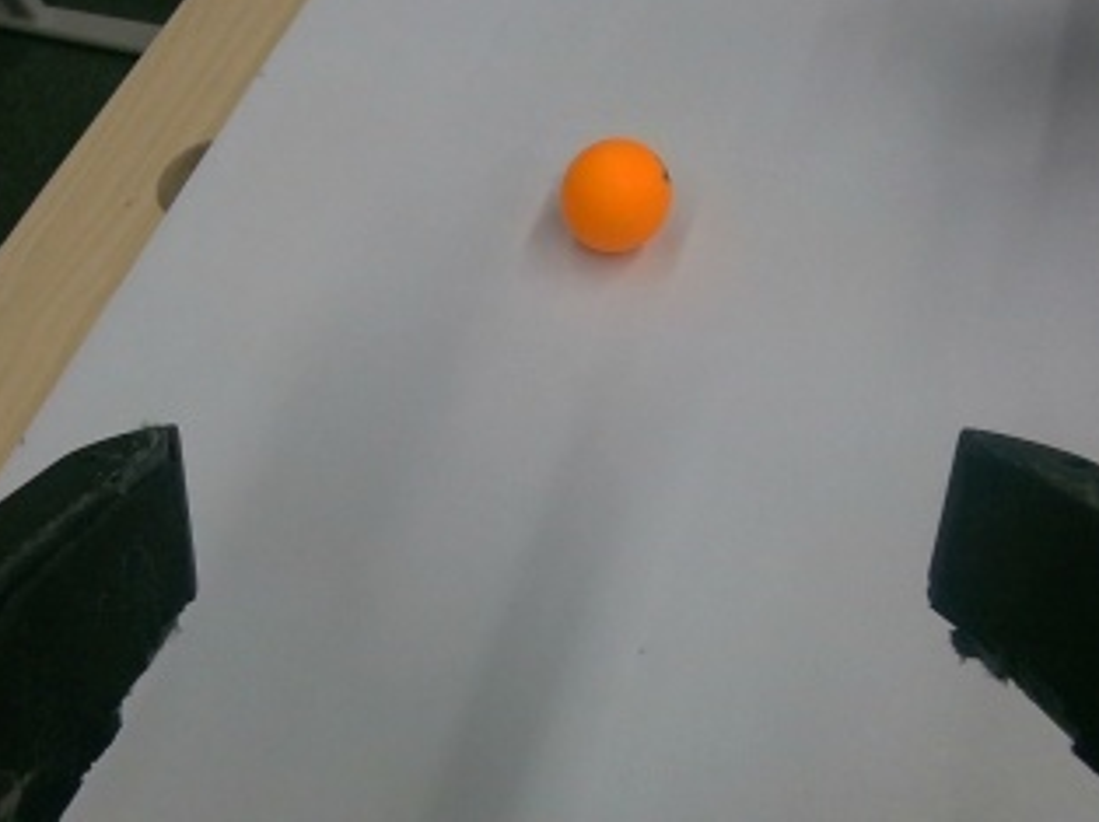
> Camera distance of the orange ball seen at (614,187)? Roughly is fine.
Roughly 0.26 meters.
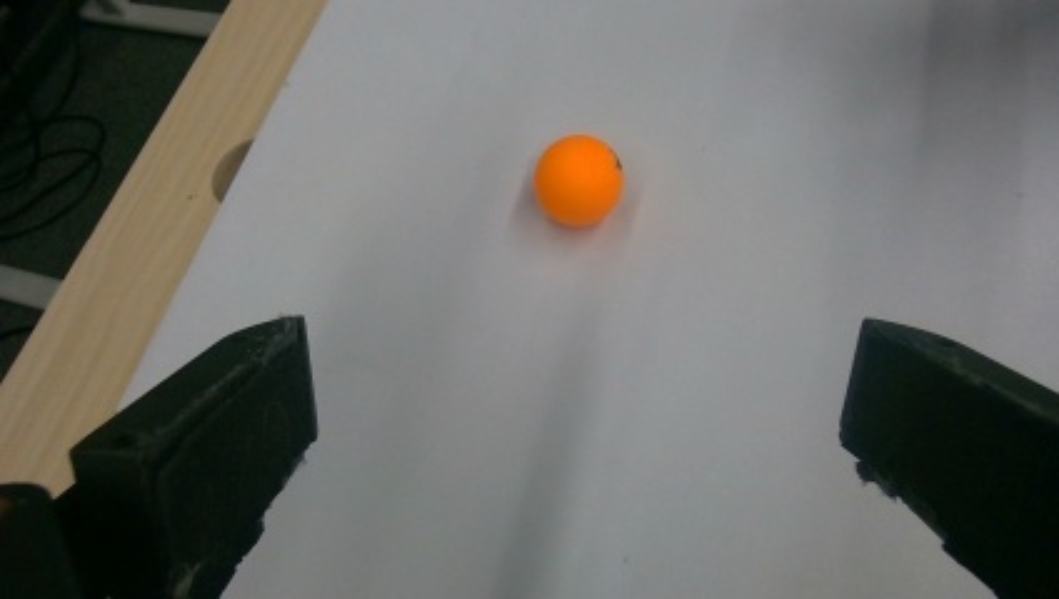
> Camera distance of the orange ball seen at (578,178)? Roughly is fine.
Roughly 0.23 meters.
